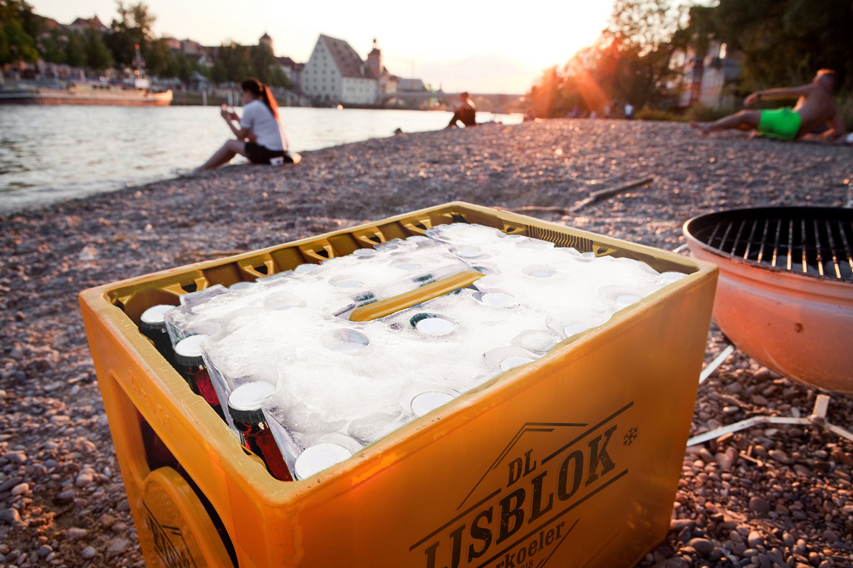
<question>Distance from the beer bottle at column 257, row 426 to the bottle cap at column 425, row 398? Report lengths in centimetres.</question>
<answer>11.2</answer>
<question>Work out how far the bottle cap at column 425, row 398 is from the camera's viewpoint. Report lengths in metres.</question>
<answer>0.361</answer>
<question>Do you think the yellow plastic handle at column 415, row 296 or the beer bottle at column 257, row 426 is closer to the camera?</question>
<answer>beer bottle</answer>
